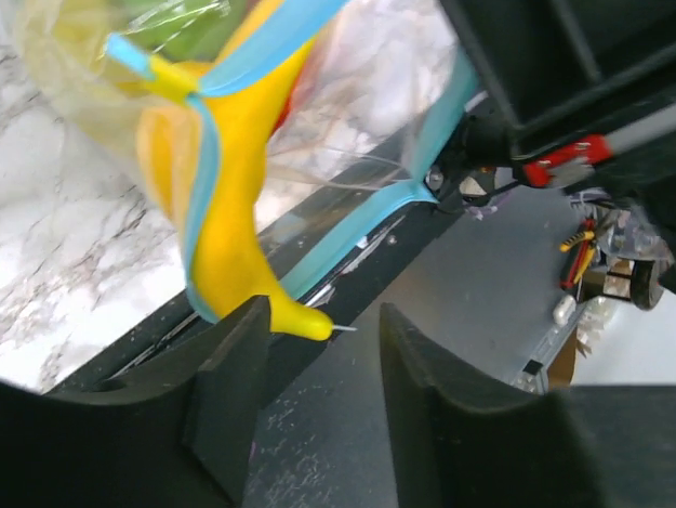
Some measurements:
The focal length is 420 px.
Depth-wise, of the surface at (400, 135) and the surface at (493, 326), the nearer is the surface at (400, 135).
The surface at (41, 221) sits 0.282 m from the camera.
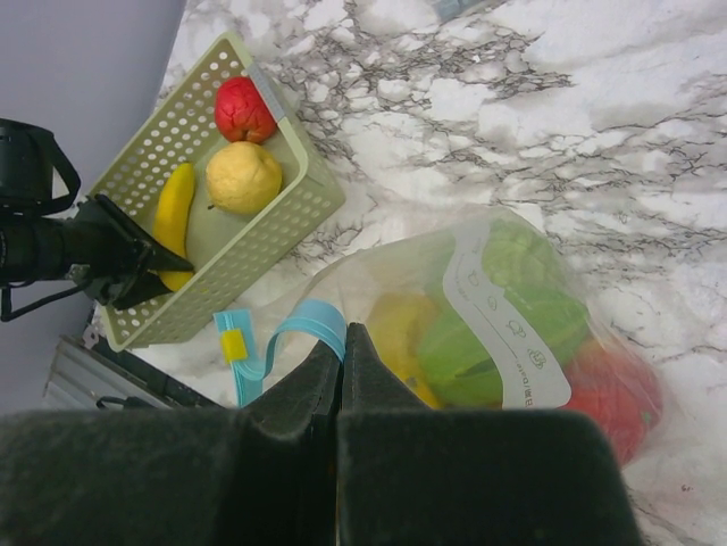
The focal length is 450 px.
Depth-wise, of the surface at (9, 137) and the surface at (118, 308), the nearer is the surface at (9, 137).
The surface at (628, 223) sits 0.324 m from the camera.
